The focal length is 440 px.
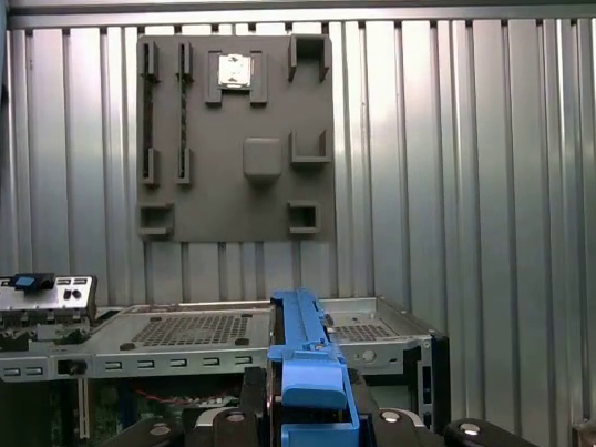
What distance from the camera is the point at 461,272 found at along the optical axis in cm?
48.9

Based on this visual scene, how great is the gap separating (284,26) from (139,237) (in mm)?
277

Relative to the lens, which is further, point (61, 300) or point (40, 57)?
point (40, 57)

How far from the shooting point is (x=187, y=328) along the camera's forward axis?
0.355 metres

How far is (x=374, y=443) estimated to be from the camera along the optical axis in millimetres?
101

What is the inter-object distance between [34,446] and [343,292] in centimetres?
33.9

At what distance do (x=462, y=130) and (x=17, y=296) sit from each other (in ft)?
1.502

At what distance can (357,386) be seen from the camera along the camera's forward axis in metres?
0.132

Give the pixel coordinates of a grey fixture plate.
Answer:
[236, 140]

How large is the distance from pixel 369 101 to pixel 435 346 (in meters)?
0.277

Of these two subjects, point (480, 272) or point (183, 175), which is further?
point (480, 272)

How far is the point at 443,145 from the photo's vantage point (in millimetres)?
486

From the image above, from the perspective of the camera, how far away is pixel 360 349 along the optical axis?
304mm

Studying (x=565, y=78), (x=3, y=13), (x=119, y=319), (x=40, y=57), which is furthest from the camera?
(x=565, y=78)

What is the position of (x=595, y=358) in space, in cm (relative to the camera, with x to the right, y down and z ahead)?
(33.3, 15.1, 50.2)

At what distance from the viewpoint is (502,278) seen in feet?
1.617

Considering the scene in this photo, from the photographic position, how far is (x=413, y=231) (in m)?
0.485

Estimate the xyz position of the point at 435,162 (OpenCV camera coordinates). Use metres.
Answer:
(0.151, -0.067, 0.487)
